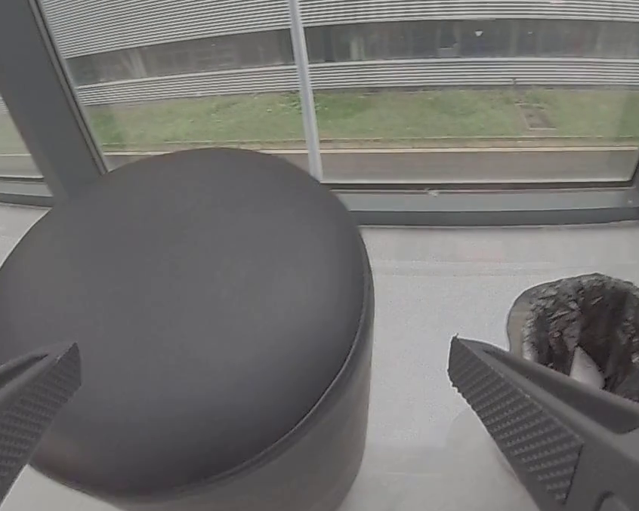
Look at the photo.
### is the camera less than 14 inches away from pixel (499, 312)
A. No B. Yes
A

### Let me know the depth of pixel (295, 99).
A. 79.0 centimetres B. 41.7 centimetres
A

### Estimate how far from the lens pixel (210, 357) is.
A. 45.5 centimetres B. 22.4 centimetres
B

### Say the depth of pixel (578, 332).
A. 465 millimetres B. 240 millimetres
A

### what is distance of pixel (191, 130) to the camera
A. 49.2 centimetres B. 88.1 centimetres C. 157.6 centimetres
B

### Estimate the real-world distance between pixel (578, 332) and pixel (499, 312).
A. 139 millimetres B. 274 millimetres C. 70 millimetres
B

